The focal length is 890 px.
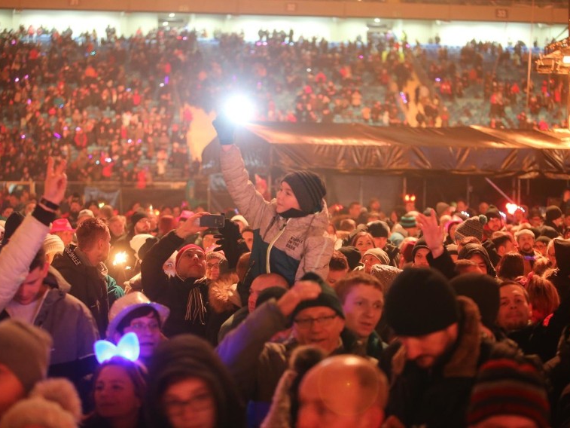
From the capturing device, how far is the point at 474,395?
3142 millimetres

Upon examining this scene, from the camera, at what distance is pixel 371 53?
3406 cm

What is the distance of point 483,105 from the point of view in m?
32.1

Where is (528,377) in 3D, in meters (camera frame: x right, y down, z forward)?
(0.87, 0.58, 3.16)

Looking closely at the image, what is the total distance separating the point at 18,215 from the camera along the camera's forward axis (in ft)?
25.0

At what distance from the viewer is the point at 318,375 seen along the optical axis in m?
3.11

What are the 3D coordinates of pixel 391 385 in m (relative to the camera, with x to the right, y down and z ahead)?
(0.43, 0.68, 3.54)

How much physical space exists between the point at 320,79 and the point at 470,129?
35.2 feet

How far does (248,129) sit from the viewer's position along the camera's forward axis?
1834 cm

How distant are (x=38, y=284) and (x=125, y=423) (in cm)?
115

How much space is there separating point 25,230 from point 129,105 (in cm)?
2489

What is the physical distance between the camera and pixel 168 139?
27.1 meters

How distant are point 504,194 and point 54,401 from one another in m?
18.1

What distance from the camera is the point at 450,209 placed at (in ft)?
50.4

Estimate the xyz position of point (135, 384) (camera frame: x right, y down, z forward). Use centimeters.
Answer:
(-64, 72, 377)

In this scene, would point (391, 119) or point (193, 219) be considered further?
point (391, 119)

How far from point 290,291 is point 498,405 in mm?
1035

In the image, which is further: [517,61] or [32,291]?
[517,61]

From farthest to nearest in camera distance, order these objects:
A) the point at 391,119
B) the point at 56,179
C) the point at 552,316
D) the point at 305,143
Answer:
the point at 391,119
the point at 305,143
the point at 552,316
the point at 56,179

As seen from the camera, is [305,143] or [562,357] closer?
[562,357]

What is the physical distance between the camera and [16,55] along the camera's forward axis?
98.6 feet

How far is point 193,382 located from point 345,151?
14.7 metres

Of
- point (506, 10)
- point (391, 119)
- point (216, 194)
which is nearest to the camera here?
point (216, 194)
